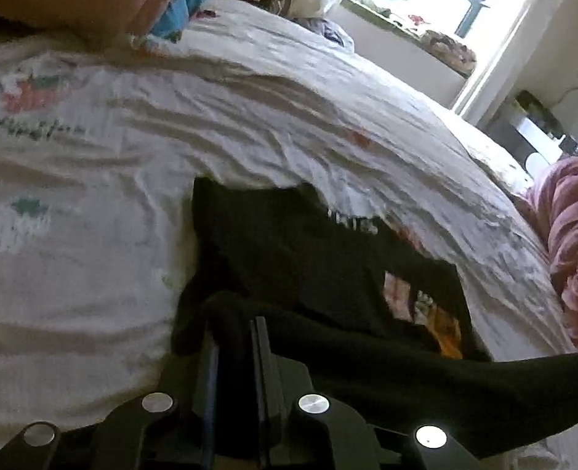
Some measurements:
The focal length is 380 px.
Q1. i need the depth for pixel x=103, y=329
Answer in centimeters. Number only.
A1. 24.2

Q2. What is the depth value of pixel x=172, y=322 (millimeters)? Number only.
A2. 284

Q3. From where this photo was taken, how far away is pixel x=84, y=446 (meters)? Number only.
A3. 0.063

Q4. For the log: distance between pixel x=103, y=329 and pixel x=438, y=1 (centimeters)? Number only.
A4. 389.4

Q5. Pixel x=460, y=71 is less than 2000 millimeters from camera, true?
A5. No.

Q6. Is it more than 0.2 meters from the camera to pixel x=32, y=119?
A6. Yes.

